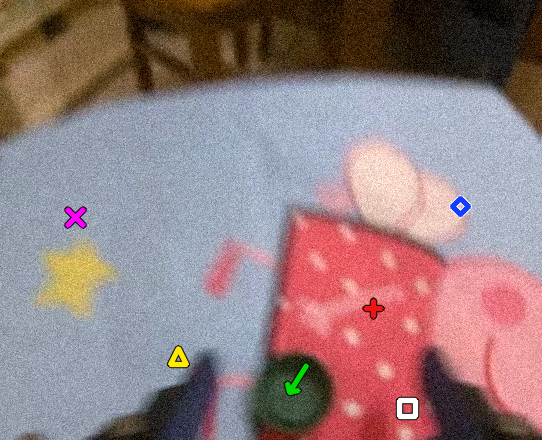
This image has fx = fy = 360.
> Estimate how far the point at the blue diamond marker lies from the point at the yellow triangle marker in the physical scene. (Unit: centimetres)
Approx. 18.1 centimetres.
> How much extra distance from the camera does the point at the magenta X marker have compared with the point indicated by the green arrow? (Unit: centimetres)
Approx. 6.8 centimetres.
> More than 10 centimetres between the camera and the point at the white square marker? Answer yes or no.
Yes.
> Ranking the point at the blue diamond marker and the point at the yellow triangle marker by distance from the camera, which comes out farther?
The point at the blue diamond marker.
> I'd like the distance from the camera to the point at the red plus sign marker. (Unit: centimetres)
Approx. 16.0 centimetres.
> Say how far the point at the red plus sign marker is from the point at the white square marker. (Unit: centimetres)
Approx. 5.0 centimetres.
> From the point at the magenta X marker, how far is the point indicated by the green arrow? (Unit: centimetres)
Approx. 16.5 centimetres.
